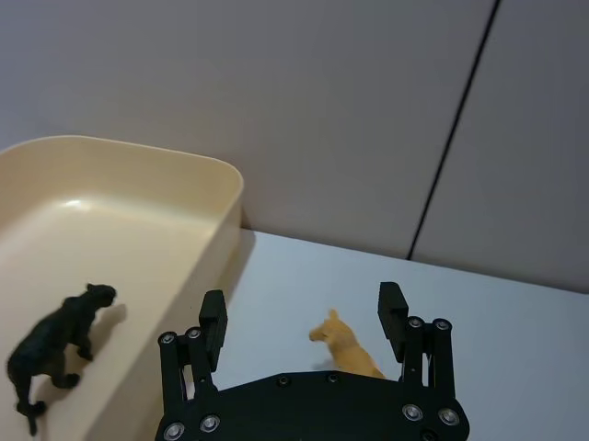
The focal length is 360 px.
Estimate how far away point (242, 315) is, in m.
0.314
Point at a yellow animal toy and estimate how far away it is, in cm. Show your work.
Location: (347, 349)
Edge pixels: (333, 363), (359, 342)
Apparent span = sqrt((359 - 333)^2 + (363 - 342)^2) = 33 px
Real span: about 2.3 cm
Depth = focal length * real span / apparent span = 360 * 2.3 / 33 = 25.1 cm
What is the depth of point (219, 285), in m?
0.336
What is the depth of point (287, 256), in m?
0.368
